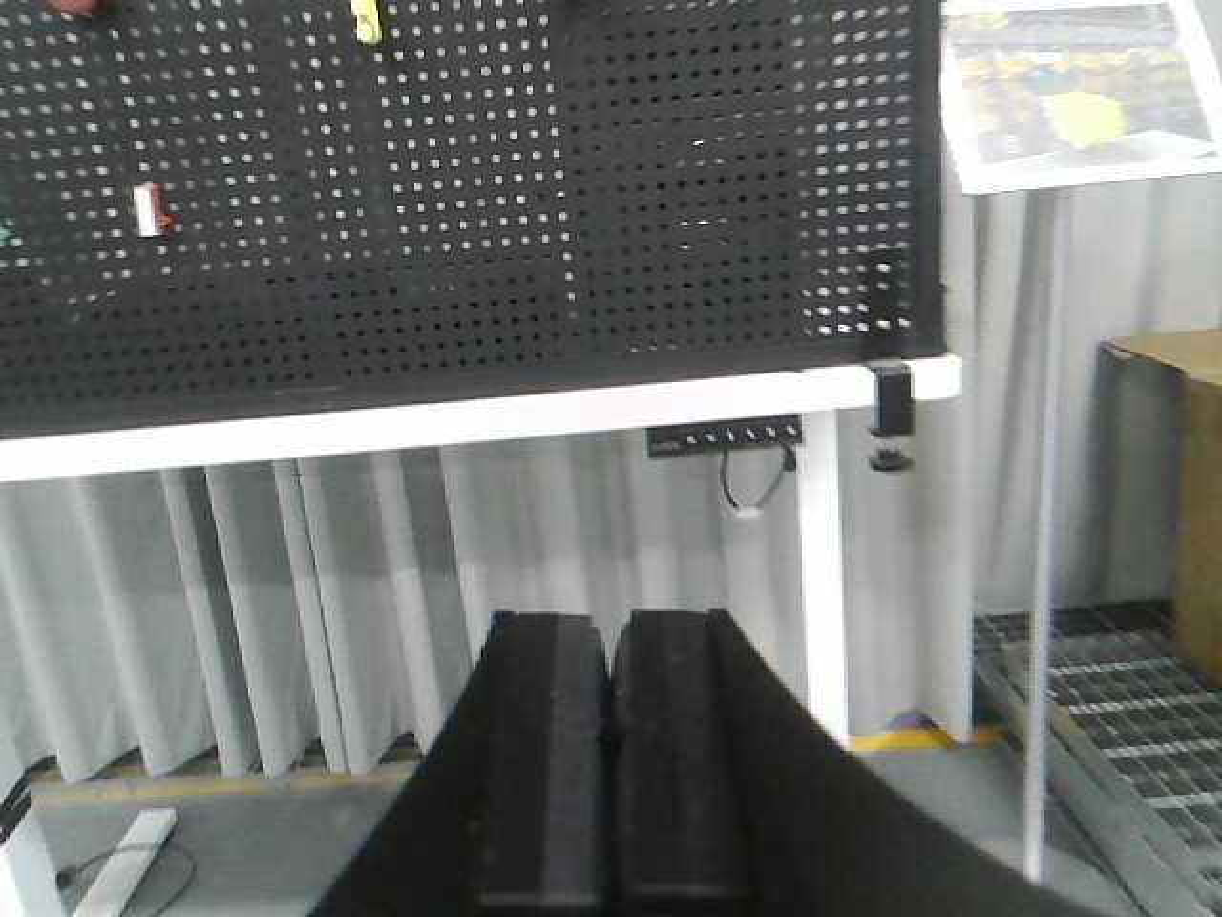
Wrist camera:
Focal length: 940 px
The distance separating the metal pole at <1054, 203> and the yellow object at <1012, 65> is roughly fifteen centimetres.
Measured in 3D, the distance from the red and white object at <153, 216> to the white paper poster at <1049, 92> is eighty-three centimetres.
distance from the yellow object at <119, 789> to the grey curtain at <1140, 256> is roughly one hundred ninety-nine centimetres
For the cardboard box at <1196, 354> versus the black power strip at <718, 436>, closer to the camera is the black power strip.
